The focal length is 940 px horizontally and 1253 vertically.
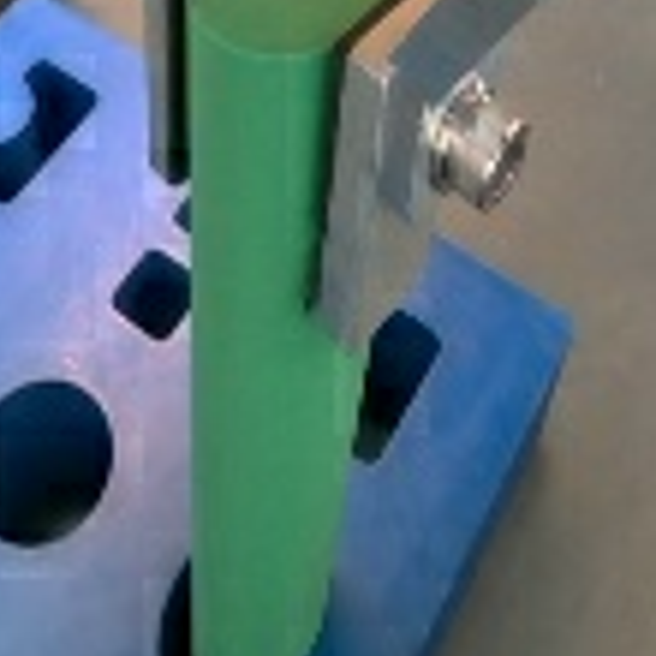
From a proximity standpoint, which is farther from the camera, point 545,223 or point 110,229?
point 545,223

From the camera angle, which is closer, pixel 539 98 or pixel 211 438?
pixel 211 438

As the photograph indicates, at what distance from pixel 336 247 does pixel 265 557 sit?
0.071 metres

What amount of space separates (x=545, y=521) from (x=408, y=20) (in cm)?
22.2

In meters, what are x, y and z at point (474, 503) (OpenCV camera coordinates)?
(0.040, 0.037, 0.264)

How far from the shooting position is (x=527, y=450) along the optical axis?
0.303 meters

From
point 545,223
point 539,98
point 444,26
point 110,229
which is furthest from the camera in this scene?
point 539,98

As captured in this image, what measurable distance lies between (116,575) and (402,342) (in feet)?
0.359

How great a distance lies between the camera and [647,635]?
0.302 meters

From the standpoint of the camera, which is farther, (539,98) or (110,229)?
(539,98)

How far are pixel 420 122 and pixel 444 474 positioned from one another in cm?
15.9

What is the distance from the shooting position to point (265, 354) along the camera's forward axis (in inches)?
6.01

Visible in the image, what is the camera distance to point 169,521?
25.6 cm

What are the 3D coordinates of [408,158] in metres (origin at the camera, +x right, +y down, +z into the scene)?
(0.010, -0.016, 0.120)

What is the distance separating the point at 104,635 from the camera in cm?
23.8

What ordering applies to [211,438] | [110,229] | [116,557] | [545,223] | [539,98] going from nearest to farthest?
[211,438]
[116,557]
[110,229]
[545,223]
[539,98]

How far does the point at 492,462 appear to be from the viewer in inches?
10.65

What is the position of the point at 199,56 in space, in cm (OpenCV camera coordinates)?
(-1.7, -2.7, 12.6)

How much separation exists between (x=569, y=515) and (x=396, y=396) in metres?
0.065

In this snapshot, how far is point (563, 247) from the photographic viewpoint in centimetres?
37.8

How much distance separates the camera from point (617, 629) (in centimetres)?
30.2

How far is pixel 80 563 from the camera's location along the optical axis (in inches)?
9.75

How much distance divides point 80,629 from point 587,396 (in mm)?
194
